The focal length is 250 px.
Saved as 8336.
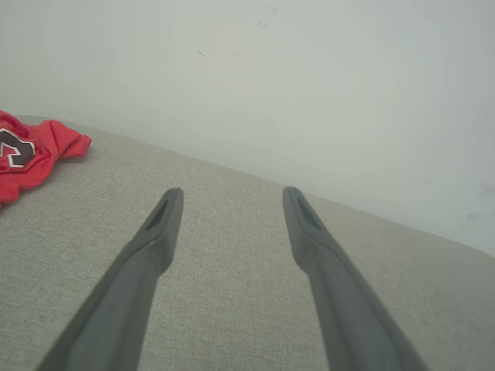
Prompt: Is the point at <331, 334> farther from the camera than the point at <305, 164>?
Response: No

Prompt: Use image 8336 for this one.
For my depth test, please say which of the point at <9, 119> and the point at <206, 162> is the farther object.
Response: The point at <206, 162>

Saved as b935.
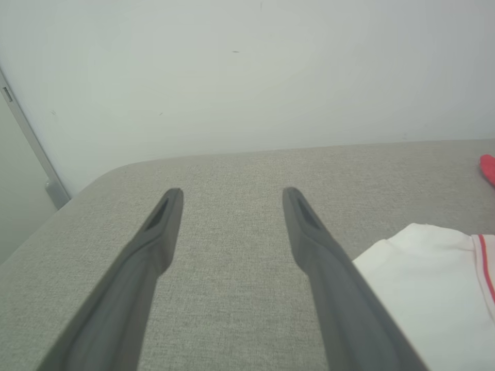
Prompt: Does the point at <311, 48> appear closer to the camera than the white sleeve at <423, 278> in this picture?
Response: No

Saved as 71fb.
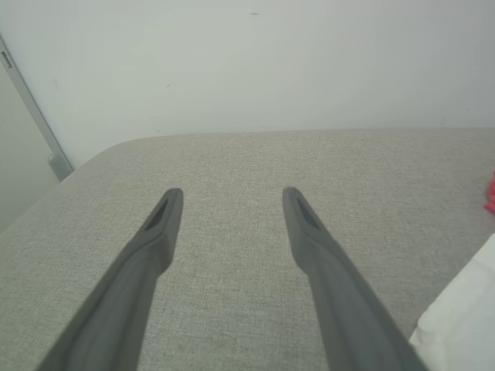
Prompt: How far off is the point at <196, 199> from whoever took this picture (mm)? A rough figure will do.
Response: 272 mm

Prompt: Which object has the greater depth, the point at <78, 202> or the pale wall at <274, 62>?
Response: The pale wall at <274, 62>

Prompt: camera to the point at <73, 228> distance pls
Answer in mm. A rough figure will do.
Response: 265 mm

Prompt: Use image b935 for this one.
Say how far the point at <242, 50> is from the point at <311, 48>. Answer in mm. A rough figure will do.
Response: 146 mm

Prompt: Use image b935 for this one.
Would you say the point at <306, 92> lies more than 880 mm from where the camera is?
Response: No

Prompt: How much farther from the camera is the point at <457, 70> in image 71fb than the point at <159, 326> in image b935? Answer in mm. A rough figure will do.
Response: 249 mm

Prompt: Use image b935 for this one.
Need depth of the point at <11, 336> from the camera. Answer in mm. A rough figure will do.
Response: 213 mm

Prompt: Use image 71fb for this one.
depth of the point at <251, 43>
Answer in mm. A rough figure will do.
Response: 485 mm

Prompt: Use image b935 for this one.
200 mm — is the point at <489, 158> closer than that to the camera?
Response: No

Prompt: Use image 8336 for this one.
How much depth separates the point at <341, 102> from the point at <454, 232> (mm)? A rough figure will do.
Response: 181 mm

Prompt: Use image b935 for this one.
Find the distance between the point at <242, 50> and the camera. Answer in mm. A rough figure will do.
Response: 529 mm

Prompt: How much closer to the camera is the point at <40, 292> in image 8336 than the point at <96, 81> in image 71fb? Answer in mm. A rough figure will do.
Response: 392 mm

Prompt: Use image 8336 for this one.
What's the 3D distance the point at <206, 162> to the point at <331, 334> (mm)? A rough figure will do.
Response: 430 mm

